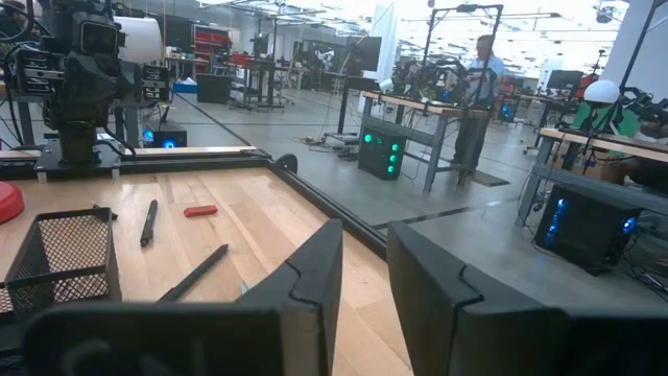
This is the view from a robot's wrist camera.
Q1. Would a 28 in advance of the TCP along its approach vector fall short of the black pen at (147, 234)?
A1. No.

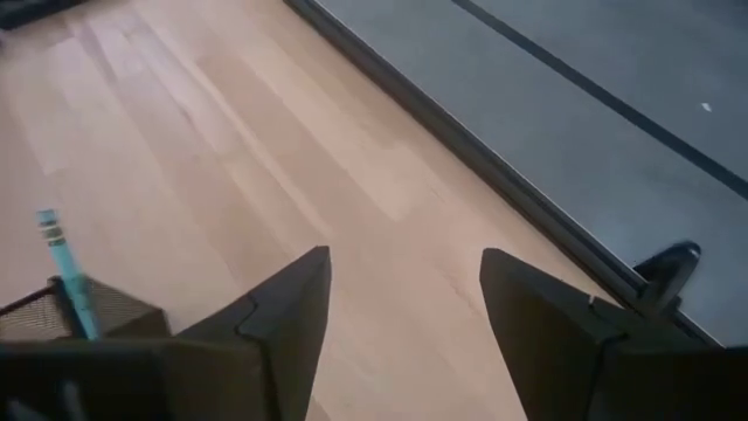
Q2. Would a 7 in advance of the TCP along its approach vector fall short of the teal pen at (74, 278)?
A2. No.

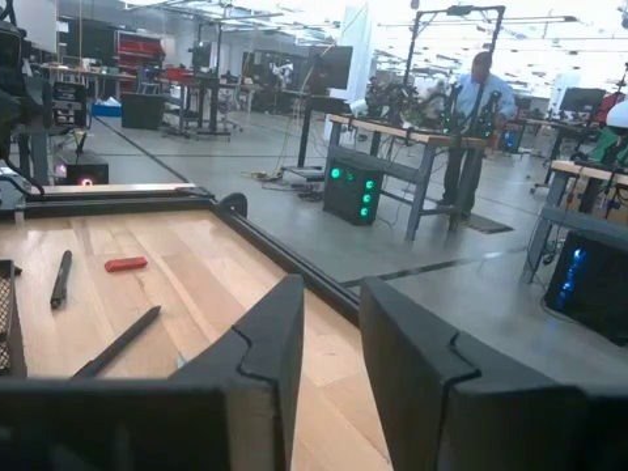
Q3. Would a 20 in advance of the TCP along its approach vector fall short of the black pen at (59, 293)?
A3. No.

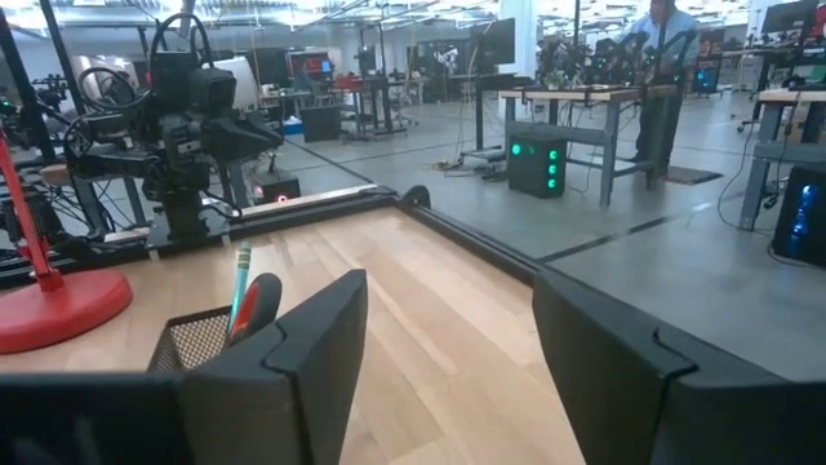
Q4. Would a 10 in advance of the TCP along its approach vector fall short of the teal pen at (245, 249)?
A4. No.

